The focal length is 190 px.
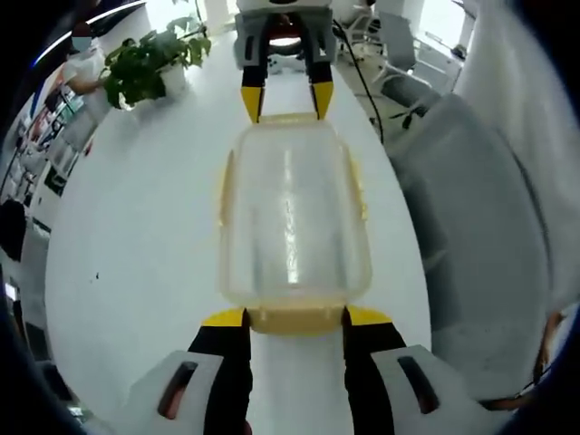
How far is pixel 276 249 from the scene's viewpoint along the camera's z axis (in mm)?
185

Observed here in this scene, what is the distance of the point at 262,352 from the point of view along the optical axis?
189 mm

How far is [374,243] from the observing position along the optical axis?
243mm

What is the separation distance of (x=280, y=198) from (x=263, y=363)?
0.200 meters

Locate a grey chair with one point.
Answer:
(480, 236)

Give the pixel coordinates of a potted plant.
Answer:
[149, 68]

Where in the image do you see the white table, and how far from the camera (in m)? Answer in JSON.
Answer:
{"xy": [136, 254], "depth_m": 0.241}

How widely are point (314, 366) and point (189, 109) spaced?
0.600m

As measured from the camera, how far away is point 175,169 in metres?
0.308

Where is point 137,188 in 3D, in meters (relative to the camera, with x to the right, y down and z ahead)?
(-0.329, -0.062, 0.297)

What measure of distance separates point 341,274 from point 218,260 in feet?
0.519

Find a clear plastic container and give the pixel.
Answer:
[292, 217]

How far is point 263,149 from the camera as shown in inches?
8.65

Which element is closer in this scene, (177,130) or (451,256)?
(451,256)

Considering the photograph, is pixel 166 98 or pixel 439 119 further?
pixel 166 98

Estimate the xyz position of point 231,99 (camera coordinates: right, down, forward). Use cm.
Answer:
(-15.9, -29.7, 39.7)

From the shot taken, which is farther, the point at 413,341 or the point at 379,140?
the point at 379,140

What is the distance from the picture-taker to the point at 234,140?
328mm

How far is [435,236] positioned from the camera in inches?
9.50

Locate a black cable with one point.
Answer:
(362,82)

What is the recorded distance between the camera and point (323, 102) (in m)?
0.178

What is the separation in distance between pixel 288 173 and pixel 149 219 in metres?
0.260
